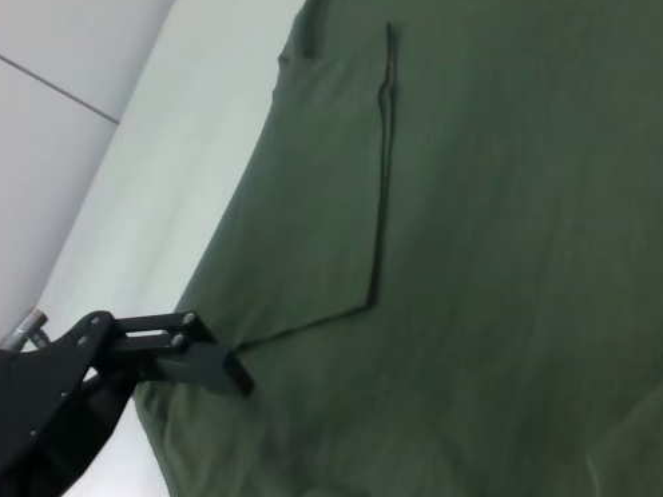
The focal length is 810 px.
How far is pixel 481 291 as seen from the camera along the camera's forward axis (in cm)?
33.4

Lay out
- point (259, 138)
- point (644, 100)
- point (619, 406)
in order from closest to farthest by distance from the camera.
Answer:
point (619, 406)
point (644, 100)
point (259, 138)

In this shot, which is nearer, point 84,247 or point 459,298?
point 459,298

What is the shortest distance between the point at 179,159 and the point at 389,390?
38.2 centimetres

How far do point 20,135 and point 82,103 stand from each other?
0.07 m

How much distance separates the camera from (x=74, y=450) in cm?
33.4

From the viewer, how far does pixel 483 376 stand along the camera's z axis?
0.32 meters

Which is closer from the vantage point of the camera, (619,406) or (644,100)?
(619,406)

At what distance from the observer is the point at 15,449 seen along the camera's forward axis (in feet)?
1.04

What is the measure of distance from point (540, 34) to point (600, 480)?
0.669ft

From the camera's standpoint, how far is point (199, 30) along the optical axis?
77.1cm

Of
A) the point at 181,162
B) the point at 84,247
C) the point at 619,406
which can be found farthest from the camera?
the point at 84,247

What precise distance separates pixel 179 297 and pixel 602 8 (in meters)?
0.34

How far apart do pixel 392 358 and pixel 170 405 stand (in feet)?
0.63

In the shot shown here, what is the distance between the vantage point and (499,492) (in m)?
0.29

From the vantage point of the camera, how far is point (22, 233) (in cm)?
82.7

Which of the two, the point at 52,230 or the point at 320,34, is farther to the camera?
the point at 52,230

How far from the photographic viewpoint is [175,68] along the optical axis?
78.0 centimetres

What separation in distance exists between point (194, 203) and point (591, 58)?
1.150 feet

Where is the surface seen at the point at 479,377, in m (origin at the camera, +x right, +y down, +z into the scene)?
(0.057, 0.050, 0.316)

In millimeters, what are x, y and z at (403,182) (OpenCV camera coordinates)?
(36, -33, 407)

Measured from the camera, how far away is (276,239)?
1.572 feet

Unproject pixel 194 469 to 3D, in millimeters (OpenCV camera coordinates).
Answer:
(-76, 123, 448)
